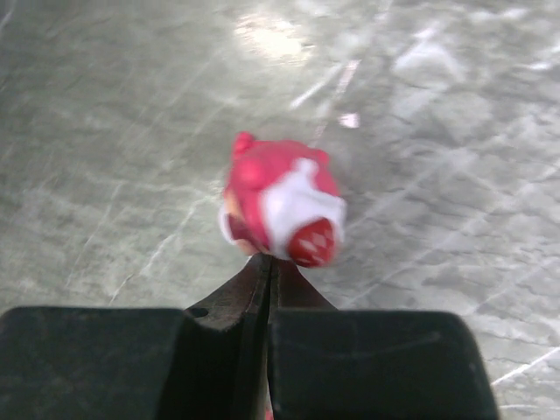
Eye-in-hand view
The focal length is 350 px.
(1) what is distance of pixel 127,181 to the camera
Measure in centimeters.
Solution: 14.9 cm
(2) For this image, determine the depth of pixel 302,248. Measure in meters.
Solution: 0.108 m
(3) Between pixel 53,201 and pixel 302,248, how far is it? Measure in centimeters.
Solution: 12.1 cm
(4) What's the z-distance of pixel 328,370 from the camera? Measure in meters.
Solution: 0.030 m
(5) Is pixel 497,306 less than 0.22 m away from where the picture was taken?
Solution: yes
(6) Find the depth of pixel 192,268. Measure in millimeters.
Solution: 159 mm
